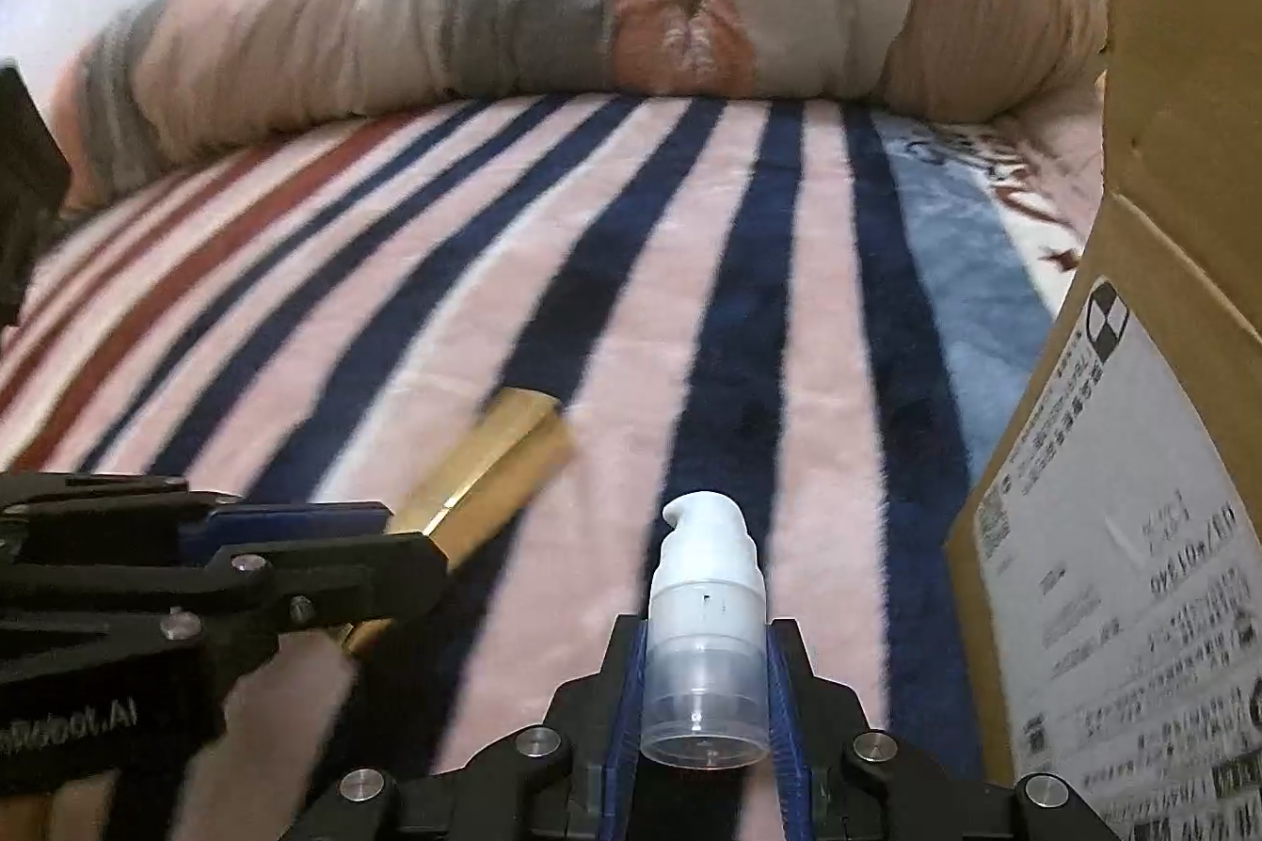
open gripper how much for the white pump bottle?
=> 2.4 centimetres.
